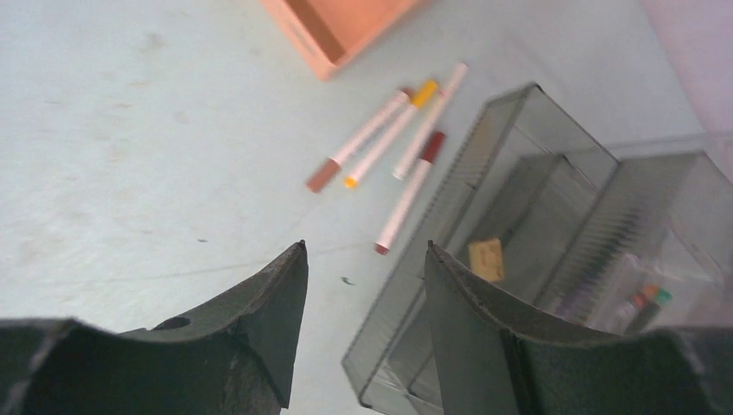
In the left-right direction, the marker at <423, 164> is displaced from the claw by 0.051 m right.
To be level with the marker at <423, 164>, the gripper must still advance 0.159 m.
